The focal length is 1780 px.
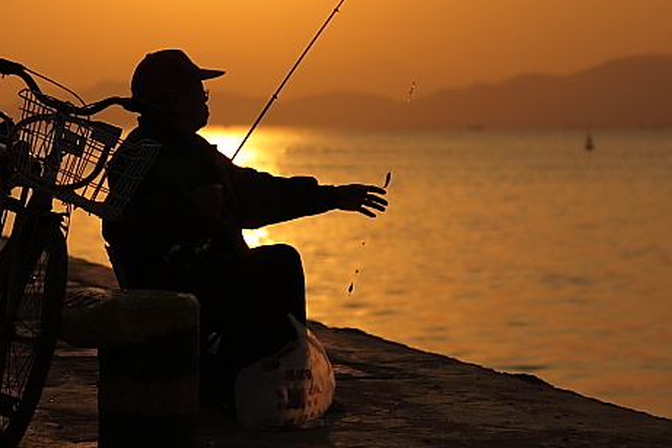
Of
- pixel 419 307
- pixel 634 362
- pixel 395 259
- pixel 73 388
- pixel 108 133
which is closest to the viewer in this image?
pixel 108 133

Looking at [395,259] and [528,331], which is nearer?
[528,331]

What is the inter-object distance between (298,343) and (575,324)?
20517 mm

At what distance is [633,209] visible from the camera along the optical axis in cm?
7261

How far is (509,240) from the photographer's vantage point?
168 feet

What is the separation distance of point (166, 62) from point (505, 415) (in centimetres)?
229

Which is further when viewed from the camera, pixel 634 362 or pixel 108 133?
pixel 634 362

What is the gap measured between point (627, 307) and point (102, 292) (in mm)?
24639

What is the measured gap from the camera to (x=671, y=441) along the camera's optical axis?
25.3ft

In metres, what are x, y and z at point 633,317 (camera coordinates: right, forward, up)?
(4.86, 29.15, -1.52)

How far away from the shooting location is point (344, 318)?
89.3 ft

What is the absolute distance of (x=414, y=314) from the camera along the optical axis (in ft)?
95.4

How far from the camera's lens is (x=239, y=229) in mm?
7915

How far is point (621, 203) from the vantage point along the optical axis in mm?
78686

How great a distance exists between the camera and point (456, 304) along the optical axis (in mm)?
31025

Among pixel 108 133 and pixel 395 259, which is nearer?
pixel 108 133

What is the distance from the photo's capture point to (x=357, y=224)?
2298 inches

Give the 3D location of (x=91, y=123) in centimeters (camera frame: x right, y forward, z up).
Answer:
(-96, 696, 40)

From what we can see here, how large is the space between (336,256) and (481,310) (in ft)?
44.0

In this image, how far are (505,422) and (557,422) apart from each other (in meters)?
0.24

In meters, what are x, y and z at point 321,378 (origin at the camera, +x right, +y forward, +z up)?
(-0.06, 7.89, -0.69)

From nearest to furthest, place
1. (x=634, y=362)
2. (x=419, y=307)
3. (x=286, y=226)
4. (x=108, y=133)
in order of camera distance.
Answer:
(x=108, y=133), (x=634, y=362), (x=419, y=307), (x=286, y=226)

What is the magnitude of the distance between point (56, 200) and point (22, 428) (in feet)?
3.39
